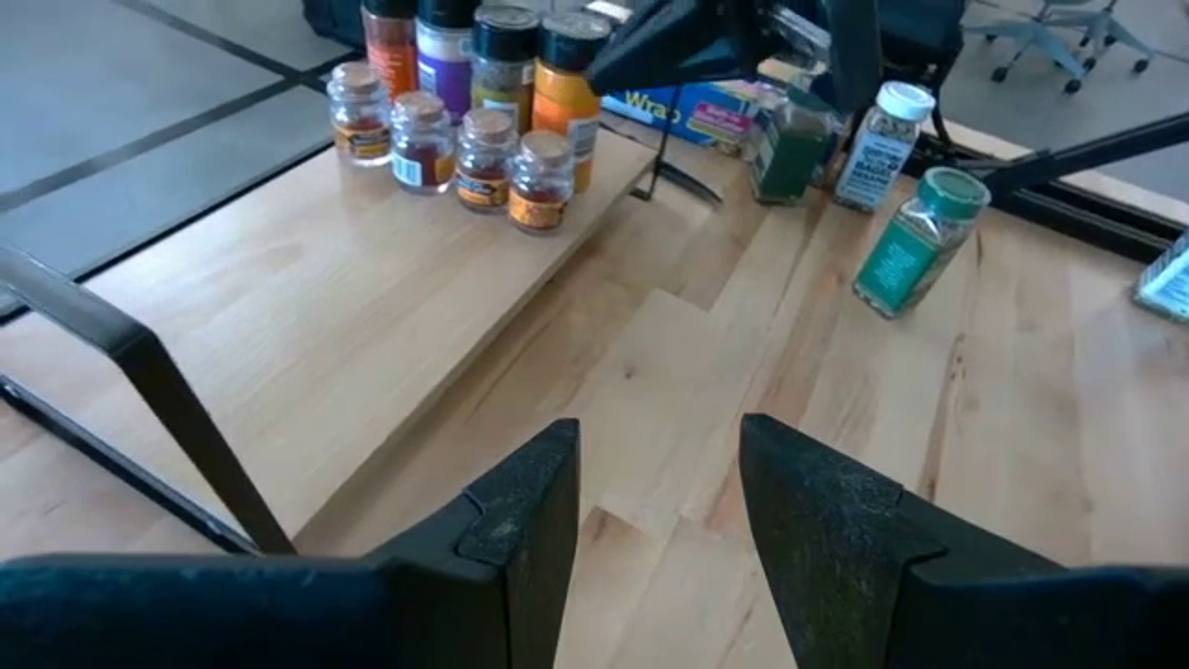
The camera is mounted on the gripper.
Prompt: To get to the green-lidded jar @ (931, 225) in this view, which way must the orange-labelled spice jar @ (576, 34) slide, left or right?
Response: right

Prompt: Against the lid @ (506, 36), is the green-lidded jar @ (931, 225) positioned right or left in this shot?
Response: right

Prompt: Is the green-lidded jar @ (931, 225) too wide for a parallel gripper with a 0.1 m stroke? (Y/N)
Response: N

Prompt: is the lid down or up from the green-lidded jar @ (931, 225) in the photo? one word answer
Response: up

